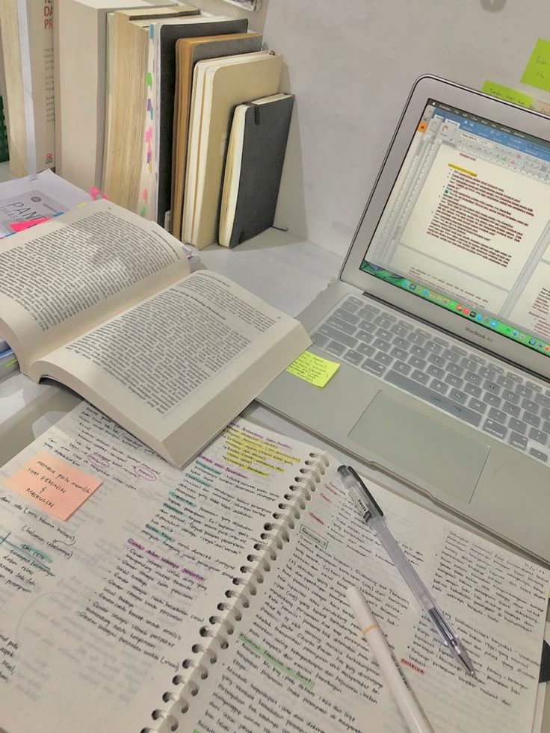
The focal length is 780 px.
Input: How far does the spot at [102, 126] lie from the point of view of this shot? (Unit: centimetres)
Output: 73.7
Input: Find the depth of the notebook cover at [169, 94]. (Unit: centimetres)
Output: 68.9
Input: The gray fabric notebook at [253, 167] from the upright notebook at [184, 101], distance? (Unit: centimetres)
Output: 9.7
Input: I want to know how far the gray fabric notebook at [253, 167] is from the camera. (Unit: centimetres)
Output: 74.8
Input: Looking at this photo, is the spot at [359, 512] or the spot at [453, 251] farther from where the picture was taken?
Output: spot at [453, 251]
Input: Checking: how far is the upright notebook at [184, 101] from my camera right now? (Unit: centimetres)
Output: 68.3
Input: How far from the camera would you say the spot at [394, 49] is? (Unit: centimetres)
Output: 69.0
